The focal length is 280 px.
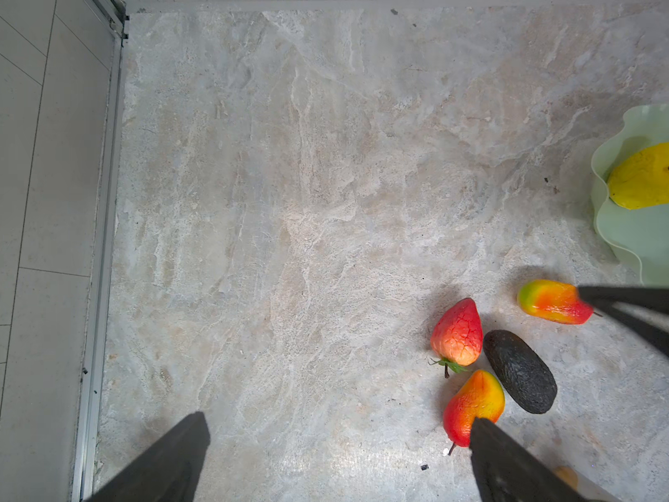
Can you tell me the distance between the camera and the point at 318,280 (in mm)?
353

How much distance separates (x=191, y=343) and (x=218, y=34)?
0.394 metres

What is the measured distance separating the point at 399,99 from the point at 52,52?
437 millimetres

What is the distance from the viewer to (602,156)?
1.156 ft

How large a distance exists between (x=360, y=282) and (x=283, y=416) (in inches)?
6.87

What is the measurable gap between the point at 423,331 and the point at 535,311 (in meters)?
0.130

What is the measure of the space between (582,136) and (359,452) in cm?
48.9

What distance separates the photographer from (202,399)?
33.1 centimetres

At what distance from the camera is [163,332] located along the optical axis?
1.129ft

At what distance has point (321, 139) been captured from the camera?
384mm

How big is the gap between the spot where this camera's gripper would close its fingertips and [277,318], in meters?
0.264

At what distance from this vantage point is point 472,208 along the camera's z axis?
369 mm

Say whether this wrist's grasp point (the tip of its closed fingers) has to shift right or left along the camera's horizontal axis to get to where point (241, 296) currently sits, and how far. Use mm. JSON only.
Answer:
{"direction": "left", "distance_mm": 116}

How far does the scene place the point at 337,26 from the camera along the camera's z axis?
1.353ft

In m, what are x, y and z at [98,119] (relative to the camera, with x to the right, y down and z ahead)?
(-0.331, -0.173, 0.410)

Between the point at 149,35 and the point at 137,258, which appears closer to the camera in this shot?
the point at 137,258

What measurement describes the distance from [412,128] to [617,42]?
0.333 metres

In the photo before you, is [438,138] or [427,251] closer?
[427,251]

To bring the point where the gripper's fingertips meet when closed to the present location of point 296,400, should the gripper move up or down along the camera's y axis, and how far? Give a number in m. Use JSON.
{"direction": "down", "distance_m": 0.113}

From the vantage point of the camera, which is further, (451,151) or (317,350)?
(451,151)

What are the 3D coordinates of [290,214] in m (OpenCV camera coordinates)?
(-0.056, -0.043, 0.366)

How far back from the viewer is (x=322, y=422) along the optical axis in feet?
1.070

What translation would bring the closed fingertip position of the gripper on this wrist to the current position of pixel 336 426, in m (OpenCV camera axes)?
(0.001, 0.139, 0.233)

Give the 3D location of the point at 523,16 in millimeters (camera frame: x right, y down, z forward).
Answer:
(278, -320, 416)

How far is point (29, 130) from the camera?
1.087ft
